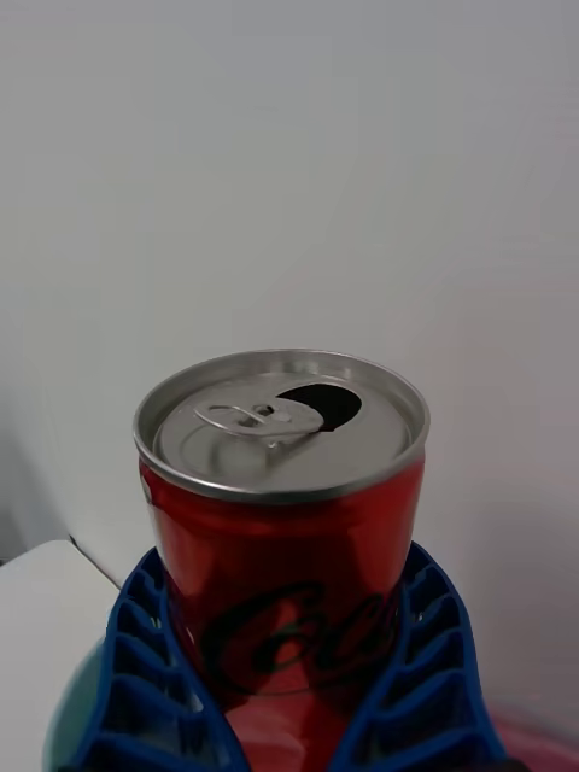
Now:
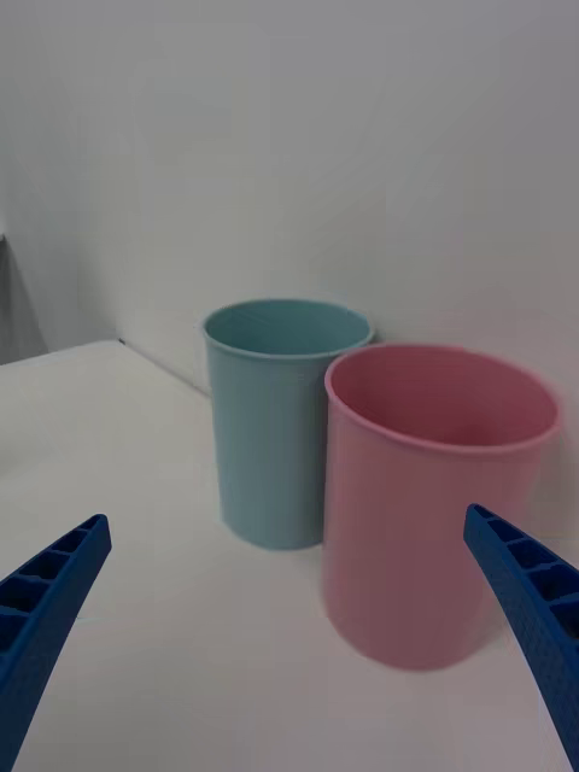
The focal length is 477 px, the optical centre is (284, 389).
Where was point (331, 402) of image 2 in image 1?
out of view
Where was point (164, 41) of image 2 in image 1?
[20, 218]
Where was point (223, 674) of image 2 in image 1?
out of view
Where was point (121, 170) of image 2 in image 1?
[22, 364]
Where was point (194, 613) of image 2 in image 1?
out of view
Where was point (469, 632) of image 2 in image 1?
out of view
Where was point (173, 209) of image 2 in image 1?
[80, 415]
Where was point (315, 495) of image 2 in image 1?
out of view
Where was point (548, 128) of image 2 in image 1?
out of view
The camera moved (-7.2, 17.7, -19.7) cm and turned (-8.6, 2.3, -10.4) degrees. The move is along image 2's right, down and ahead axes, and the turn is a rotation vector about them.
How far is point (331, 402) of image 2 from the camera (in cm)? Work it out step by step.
Same point in image 1: out of view, so can't triangulate
Depth ≈ 32.5 cm
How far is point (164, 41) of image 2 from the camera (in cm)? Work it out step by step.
Same point in image 1: (20, 218)
Lens distortion: too large to triangulate
Depth ≈ 59.3 cm
